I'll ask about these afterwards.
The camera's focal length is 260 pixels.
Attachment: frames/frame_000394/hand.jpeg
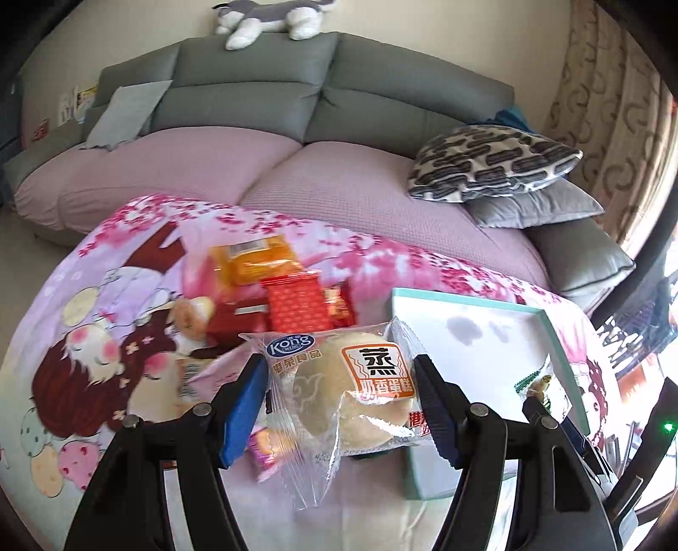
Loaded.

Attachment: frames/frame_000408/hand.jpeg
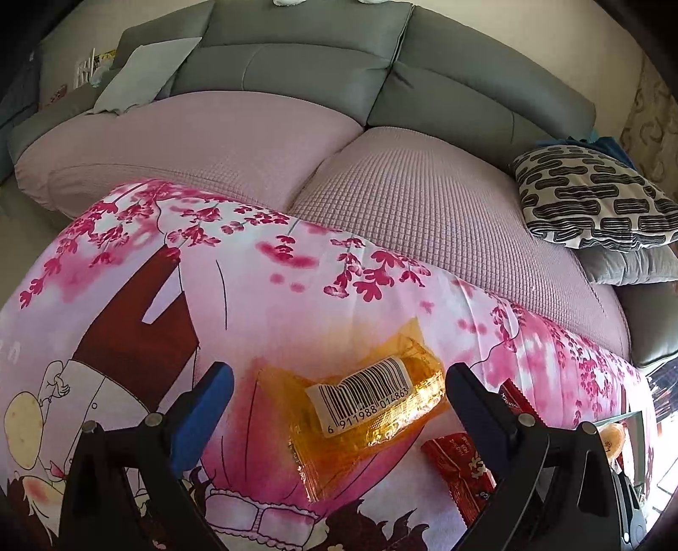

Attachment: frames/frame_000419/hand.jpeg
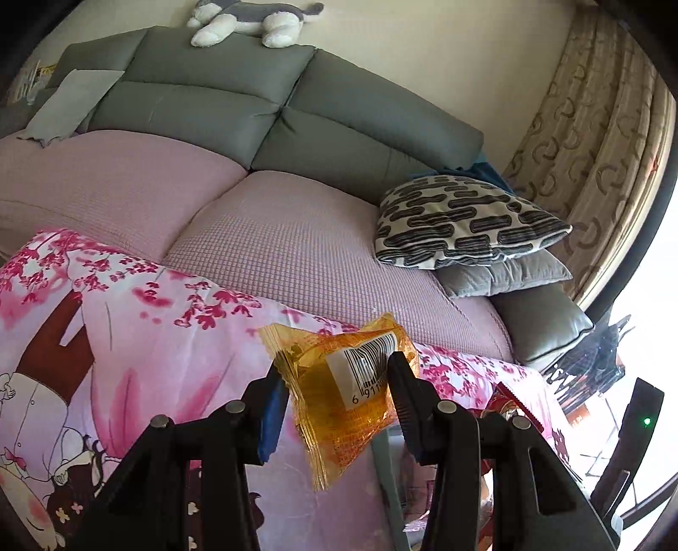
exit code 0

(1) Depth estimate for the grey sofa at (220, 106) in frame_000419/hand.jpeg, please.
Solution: 62.0 centimeters, roughly.
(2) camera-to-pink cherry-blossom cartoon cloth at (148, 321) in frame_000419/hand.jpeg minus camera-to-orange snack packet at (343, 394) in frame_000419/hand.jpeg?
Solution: The gap is 11.3 centimeters.
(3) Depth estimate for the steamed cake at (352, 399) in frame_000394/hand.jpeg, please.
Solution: Around 8.9 centimeters.
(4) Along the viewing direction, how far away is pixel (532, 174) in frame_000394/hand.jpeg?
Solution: It's about 38.5 centimeters away.
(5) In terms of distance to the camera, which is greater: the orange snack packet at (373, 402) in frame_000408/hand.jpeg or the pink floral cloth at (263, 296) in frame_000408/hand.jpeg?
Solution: That would be the pink floral cloth.
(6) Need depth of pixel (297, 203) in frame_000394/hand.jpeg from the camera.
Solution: It's about 46.7 centimeters away.
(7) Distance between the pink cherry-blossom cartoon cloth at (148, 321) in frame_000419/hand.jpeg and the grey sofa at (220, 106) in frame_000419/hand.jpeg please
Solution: Estimated: 77.7 centimeters.
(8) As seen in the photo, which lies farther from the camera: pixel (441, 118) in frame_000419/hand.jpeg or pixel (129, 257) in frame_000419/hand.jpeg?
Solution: I think pixel (441, 118) in frame_000419/hand.jpeg.
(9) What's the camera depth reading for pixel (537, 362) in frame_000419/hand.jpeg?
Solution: That's 49.5 centimeters.
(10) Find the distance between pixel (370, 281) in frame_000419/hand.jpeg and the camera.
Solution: 42.5 centimeters.
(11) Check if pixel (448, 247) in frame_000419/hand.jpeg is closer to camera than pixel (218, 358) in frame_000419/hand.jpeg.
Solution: no
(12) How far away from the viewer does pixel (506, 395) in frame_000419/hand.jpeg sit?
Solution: Its depth is about 20.2 centimeters.
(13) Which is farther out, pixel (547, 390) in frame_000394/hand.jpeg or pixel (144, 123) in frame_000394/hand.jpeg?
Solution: My answer is pixel (144, 123) in frame_000394/hand.jpeg.
